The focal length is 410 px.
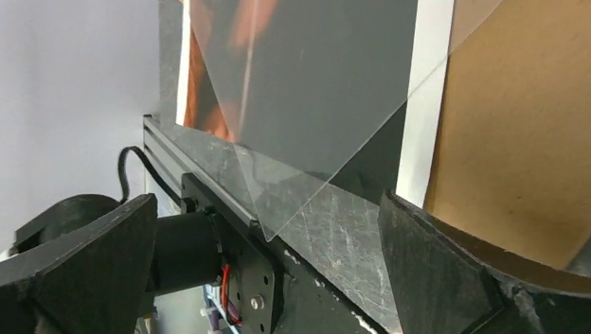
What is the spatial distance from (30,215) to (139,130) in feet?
0.625

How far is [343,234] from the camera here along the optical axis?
221 mm

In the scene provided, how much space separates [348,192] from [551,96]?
0.106 metres

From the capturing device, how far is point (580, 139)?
12.2cm

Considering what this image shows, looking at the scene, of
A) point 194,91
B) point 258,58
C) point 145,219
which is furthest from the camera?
point 194,91

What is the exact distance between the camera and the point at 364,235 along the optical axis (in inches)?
8.16

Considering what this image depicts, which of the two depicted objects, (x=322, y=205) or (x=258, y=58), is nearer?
(x=322, y=205)

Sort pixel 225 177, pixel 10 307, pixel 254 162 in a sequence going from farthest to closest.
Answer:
1. pixel 225 177
2. pixel 254 162
3. pixel 10 307

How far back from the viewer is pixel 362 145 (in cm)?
20.1

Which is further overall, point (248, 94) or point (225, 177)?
point (225, 177)

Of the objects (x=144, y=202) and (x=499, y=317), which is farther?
(x=144, y=202)

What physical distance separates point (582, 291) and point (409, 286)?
55 mm

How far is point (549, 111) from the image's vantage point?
0.128m

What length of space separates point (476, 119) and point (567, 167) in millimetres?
33

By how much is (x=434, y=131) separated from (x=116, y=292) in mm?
126

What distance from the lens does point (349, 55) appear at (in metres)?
0.200

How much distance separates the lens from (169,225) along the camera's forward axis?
12.80 inches

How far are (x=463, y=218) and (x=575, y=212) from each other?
0.038 m

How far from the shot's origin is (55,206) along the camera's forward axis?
288mm

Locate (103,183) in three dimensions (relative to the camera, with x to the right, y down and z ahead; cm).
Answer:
(-28.6, 2.4, 59.3)

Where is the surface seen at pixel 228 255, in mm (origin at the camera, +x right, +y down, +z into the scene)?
(-54, 72, 330)

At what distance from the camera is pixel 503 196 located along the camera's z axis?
0.144 meters

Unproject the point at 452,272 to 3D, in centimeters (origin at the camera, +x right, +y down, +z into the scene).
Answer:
(3.3, 2.3, 9.0)
